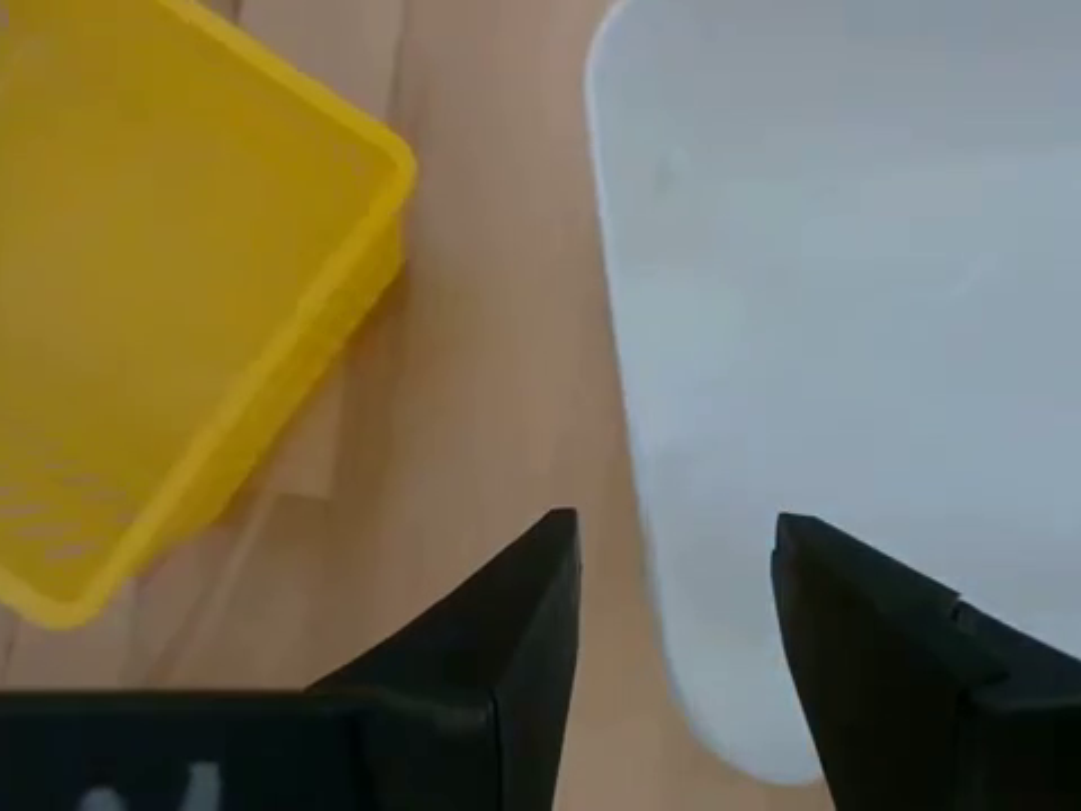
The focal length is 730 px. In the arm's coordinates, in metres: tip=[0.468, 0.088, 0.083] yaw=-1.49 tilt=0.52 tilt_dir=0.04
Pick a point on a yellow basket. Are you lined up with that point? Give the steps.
Yellow basket: pixel (154, 192)
Going straight down, the gripper lands at: (647, 532)
Offset right in the picture: about -0.136 m
Offset up in the picture: about 0.091 m
Picture right, in the arm's axes = (cos(yaw), sin(yaw)) = (cos(-1.49), sin(-1.49)) = (0.081, -0.997)
Picture up, in the arm's axes = (-sin(yaw), cos(yaw)) = (0.997, 0.081)
Move = offset right * picture right + offset up * picture up = -0.136 * (0.081, -0.997) + 0.091 * (0.997, 0.081) = (0.080, 0.143) m
New position = tip + move = (0.468, 0.088) + (0.080, 0.143) = (0.548, 0.231) m
Distance to move = sqrt(0.080^2 + 0.143^2) = 0.164 m
Lined up (within 0.02 m)? 0.164 >= 0.02, so no
